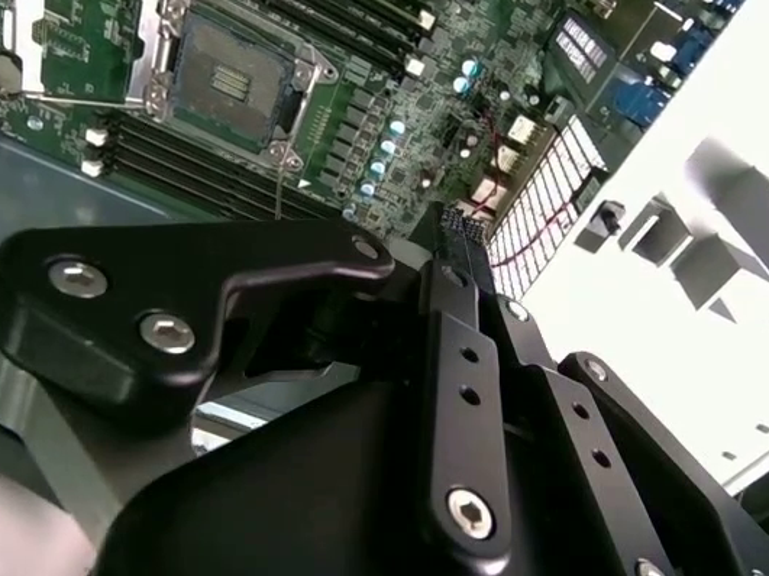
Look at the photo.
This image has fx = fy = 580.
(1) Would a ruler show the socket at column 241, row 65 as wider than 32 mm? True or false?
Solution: True
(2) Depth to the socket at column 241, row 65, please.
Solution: Somewhere near 12.0 in.
